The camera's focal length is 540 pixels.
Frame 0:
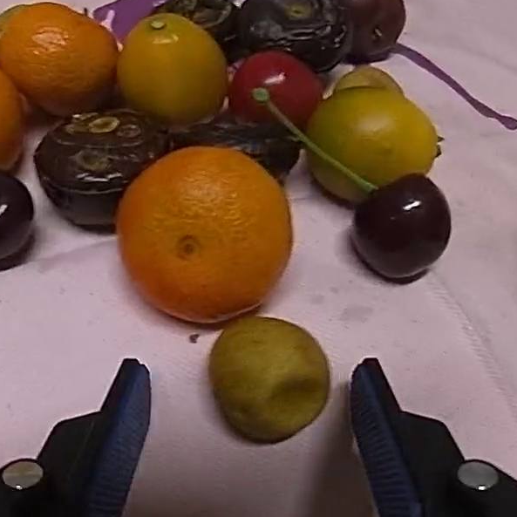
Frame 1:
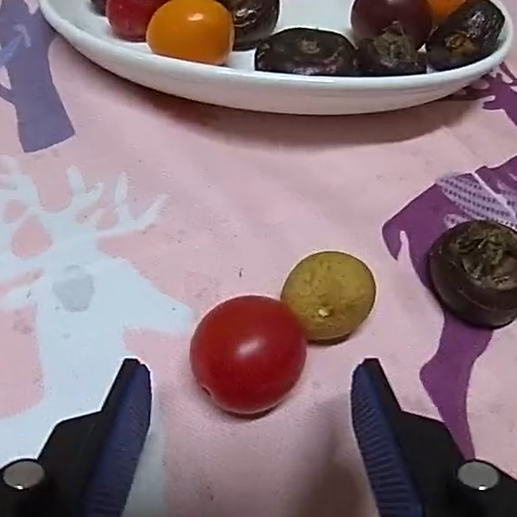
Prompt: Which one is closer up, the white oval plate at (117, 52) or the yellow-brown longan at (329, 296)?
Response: The yellow-brown longan

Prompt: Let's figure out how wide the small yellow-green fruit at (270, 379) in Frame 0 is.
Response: About 27 mm

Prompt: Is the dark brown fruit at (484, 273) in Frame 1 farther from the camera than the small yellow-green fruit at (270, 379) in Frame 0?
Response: Yes

